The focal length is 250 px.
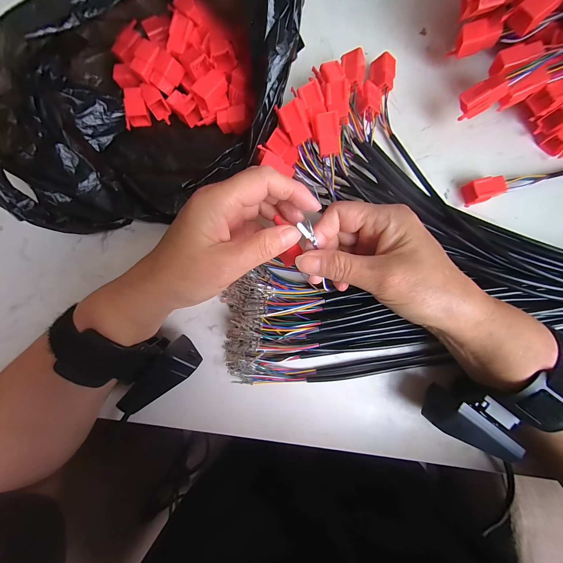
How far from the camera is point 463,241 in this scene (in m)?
0.217

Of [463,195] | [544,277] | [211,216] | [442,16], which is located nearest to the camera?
[211,216]

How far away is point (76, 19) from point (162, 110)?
8.2 cm

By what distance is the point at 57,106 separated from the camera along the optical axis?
0.197 meters

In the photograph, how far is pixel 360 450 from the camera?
0.222 m

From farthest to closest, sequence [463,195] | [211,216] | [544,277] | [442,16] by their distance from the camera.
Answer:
[442,16], [463,195], [544,277], [211,216]

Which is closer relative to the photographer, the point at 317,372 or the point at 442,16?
the point at 317,372

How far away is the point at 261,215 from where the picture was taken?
20.7 centimetres

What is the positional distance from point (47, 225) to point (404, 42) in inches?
15.20

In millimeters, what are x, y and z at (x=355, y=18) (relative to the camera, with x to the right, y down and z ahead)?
(79, -283, 264)

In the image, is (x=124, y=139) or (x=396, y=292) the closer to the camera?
(x=396, y=292)

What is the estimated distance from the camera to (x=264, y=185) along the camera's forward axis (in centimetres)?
15.5

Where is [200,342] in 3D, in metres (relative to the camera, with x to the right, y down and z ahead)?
(-0.077, 0.058, 0.234)

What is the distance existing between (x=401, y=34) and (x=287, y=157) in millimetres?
198

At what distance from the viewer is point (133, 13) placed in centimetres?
24.5

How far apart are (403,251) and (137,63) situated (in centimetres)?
29.4

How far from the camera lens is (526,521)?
28.7cm

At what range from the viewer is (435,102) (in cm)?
25.2

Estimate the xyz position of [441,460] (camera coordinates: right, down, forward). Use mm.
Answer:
(145, 163, 223)

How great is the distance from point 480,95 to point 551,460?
0.301 m

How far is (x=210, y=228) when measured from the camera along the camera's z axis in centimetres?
15.4

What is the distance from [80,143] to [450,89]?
0.356 metres

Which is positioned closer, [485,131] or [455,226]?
[455,226]
